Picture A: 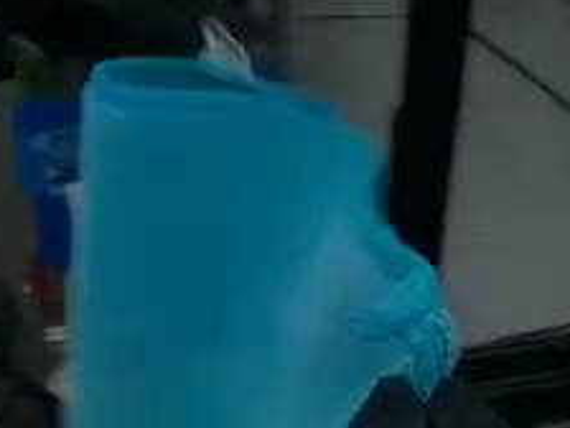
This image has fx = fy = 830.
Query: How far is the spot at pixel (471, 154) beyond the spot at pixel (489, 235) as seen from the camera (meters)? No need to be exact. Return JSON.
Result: {"result_m": 0.5}
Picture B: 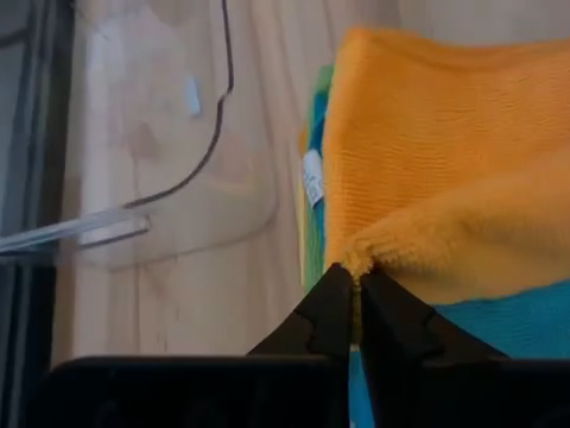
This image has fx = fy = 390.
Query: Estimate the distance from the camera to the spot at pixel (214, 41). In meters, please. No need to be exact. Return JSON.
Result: {"result_m": 0.3}
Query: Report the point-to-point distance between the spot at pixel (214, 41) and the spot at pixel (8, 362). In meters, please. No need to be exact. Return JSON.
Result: {"result_m": 0.3}
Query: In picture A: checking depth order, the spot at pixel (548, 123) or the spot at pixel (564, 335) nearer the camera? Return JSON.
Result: {"result": "spot at pixel (564, 335)"}
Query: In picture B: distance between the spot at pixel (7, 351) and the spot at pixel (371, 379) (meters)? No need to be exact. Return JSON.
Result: {"result_m": 0.3}
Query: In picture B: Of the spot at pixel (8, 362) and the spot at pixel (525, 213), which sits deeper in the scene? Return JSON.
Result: {"result": "spot at pixel (8, 362)"}
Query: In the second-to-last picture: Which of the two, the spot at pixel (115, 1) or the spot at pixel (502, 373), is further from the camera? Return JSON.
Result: {"result": "spot at pixel (502, 373)"}
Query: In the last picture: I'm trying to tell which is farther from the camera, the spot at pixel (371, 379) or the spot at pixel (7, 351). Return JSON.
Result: {"result": "spot at pixel (7, 351)"}
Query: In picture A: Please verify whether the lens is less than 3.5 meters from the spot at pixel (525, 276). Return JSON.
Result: {"result": true}
